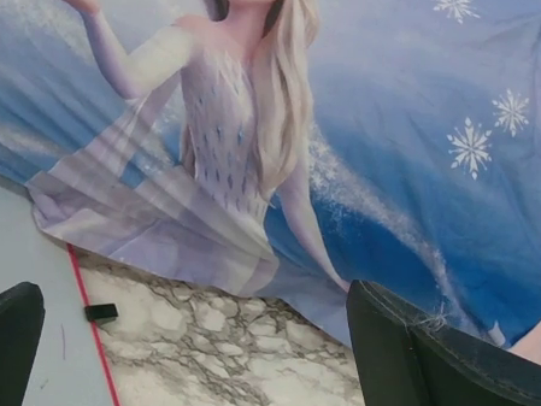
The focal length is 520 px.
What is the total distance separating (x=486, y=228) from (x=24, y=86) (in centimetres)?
35.7

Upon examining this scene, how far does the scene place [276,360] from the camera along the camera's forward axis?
492 millimetres

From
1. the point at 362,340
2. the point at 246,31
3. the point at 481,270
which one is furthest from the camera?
the point at 481,270

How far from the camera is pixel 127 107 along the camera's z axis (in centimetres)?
36.6

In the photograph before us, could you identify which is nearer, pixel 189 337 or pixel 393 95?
pixel 393 95

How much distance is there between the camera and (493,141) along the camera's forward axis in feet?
1.325

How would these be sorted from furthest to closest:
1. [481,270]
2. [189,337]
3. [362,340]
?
[189,337], [481,270], [362,340]

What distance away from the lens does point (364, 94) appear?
1.241 feet

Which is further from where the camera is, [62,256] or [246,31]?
[62,256]

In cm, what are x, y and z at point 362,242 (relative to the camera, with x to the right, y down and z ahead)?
(6.9, 3.1, 40.9)

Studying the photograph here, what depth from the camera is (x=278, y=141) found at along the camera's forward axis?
373 mm

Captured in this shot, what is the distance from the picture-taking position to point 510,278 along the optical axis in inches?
16.77

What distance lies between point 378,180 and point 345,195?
0.026 meters

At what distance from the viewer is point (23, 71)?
0.355 meters

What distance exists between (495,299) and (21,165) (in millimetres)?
389

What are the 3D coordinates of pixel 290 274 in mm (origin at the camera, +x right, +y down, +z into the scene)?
(17, 65, 472)

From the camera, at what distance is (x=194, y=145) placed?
14.79 inches

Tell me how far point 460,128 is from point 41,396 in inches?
14.20

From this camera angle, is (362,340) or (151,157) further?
(151,157)

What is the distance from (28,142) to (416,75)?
0.288 m

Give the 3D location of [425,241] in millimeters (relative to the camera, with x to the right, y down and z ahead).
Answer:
(115, 29, 402)

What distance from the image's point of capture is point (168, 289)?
1.617ft

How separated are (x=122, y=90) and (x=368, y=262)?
0.744ft
